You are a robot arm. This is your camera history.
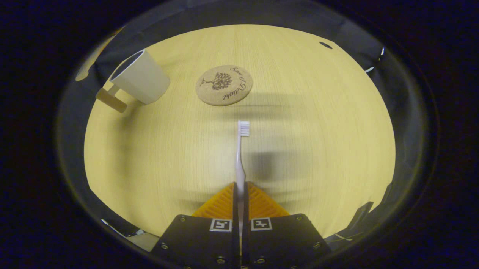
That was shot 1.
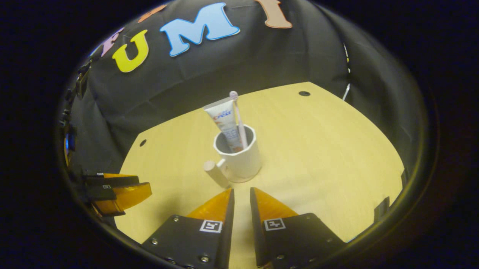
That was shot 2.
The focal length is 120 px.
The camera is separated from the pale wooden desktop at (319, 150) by 271mm.
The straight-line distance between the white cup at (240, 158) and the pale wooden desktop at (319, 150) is 223mm.
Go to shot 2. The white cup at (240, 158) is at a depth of 201mm.
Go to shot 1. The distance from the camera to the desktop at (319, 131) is 156mm.
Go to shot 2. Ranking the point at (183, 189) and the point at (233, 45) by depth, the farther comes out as the point at (233, 45).
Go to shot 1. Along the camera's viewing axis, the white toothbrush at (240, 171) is 148mm out.
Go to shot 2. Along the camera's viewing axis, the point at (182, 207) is 236mm out.
